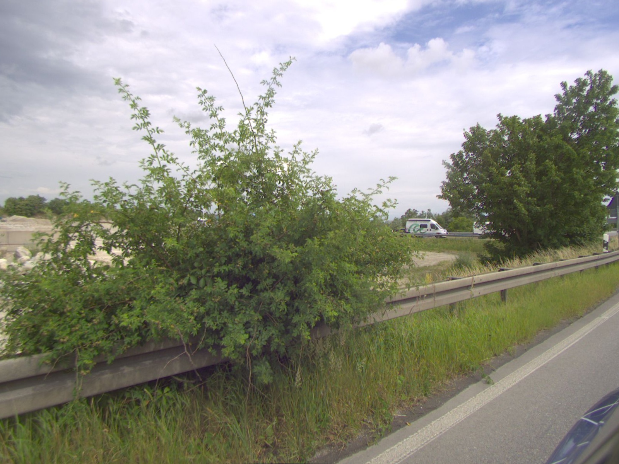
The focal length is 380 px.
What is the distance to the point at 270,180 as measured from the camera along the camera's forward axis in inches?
136

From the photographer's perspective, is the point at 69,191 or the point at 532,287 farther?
the point at 532,287

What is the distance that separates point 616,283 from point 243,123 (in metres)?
10.6

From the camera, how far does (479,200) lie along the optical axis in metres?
20.2

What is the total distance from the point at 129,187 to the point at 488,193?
19757 mm

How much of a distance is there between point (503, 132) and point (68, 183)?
21.4 metres

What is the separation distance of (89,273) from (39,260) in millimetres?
346

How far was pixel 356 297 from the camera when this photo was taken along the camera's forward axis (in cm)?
1681

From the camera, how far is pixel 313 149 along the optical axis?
10.4ft

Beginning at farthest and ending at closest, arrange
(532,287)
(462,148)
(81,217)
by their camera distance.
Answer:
(462,148)
(532,287)
(81,217)

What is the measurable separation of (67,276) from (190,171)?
103cm

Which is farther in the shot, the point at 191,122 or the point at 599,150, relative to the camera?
the point at 599,150

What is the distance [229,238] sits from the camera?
2.58m

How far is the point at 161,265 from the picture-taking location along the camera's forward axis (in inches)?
117

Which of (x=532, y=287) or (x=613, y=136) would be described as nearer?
(x=532, y=287)

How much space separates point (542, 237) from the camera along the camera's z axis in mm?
21494

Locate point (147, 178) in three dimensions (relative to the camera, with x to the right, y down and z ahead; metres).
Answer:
(-1.00, -0.32, 2.31)

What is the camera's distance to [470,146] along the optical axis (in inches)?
865

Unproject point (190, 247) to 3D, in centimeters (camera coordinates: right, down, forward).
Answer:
(-84, 11, 264)

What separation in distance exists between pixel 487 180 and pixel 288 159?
19501mm

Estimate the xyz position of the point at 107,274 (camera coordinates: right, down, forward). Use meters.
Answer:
(-1.47, 0.30, 2.70)

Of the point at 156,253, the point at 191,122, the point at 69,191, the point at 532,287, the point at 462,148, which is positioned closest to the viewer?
the point at 69,191

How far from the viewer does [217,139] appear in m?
3.52
